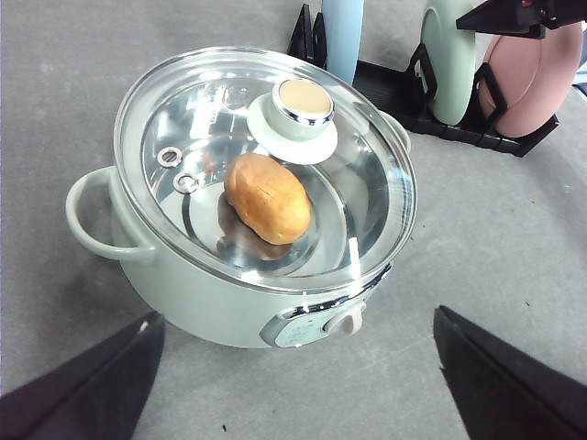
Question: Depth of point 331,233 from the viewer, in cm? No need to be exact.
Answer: 44

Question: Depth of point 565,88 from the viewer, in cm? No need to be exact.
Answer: 54

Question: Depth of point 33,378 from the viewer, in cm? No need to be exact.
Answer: 32

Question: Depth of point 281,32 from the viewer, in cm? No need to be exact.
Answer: 67

